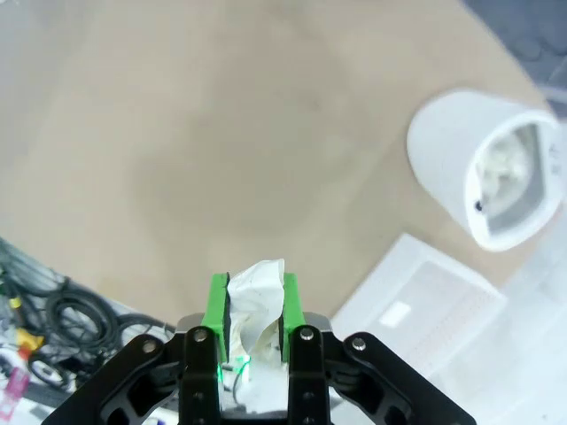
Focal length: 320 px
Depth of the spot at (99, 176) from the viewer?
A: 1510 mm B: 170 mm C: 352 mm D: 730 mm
C: 352 mm
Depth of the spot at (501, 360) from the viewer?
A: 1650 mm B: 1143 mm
B: 1143 mm
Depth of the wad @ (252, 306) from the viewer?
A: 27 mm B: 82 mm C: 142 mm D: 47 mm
C: 142 mm
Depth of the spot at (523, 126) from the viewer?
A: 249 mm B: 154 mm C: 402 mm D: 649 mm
A: 249 mm
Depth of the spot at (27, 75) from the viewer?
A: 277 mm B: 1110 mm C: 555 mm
A: 277 mm
